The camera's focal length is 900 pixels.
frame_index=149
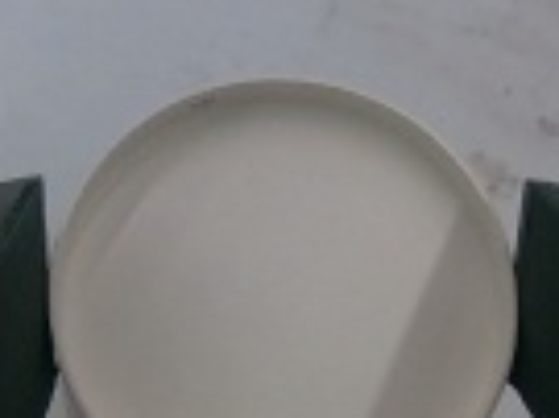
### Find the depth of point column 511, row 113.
36.6 cm

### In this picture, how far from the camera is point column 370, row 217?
9.9 cm

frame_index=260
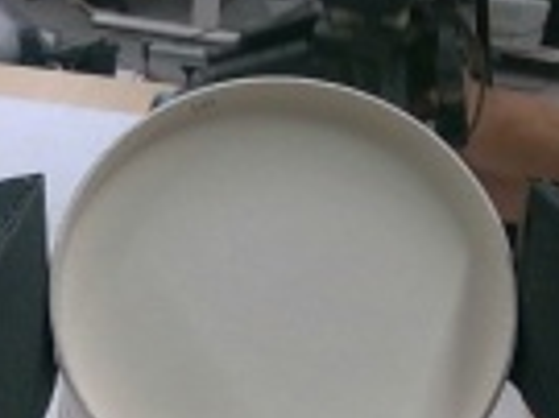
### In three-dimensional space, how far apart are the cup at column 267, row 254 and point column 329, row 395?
1.7 cm

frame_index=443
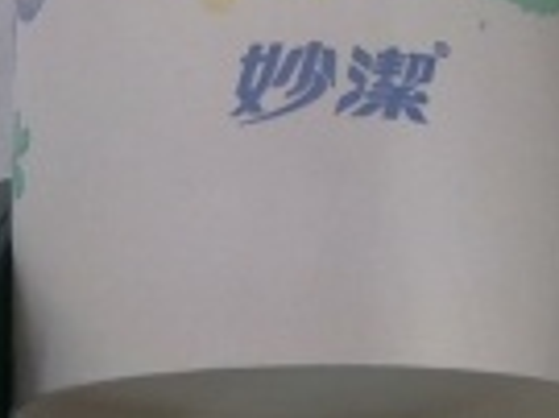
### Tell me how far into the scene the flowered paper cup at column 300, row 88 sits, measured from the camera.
6.3 cm

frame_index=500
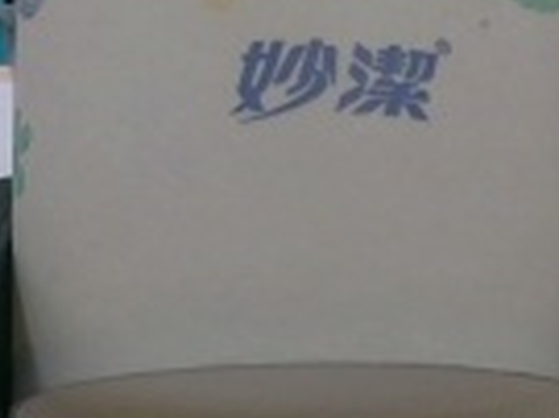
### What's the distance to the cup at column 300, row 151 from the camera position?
6.3 cm

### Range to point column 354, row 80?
6.4 cm

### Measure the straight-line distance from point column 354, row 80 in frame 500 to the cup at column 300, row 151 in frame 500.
0.6 cm

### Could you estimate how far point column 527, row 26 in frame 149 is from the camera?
37.9 cm

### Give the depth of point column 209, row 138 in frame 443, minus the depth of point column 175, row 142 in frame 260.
-3.9 cm

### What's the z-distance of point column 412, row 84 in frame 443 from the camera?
6.4 cm

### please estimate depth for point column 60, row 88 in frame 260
64.5 cm

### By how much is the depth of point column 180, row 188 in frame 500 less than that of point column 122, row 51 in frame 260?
233.9 cm

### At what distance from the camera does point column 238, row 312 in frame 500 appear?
6.3 cm

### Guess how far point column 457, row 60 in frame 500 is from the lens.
6.7 cm

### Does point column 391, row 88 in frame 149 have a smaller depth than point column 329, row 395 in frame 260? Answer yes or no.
No

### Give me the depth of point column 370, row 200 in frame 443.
6.2 cm

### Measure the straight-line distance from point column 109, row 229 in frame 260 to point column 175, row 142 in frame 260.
1.3 cm

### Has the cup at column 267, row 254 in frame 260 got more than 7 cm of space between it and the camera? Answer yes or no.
Yes

